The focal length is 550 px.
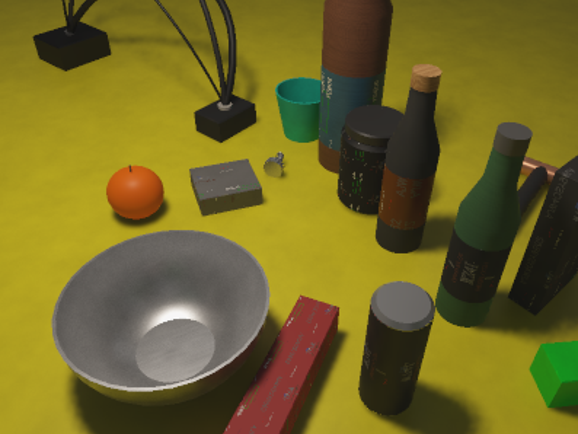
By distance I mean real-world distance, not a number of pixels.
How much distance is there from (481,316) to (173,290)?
33.5 cm

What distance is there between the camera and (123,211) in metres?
0.70

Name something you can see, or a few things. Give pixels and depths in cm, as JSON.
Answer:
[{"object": "bottle", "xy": [411, 166], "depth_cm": 59.4}, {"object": "box", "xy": [226, 187], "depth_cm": 73.5}]

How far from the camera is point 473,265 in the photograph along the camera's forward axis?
531 mm

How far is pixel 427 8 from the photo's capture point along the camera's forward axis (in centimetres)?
135.4

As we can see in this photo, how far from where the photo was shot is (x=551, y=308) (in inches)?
23.94

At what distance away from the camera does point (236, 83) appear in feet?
3.36

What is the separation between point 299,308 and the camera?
56.4 centimetres

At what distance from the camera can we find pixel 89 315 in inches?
21.90

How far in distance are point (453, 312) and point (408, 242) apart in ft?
0.38

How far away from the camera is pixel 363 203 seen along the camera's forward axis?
718mm

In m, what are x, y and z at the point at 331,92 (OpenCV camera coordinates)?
(0.057, -0.167, 0.734)

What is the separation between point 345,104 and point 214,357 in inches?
14.63

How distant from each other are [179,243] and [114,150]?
319mm

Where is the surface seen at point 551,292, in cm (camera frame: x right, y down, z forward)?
(29.2, 8.4, 59.1)
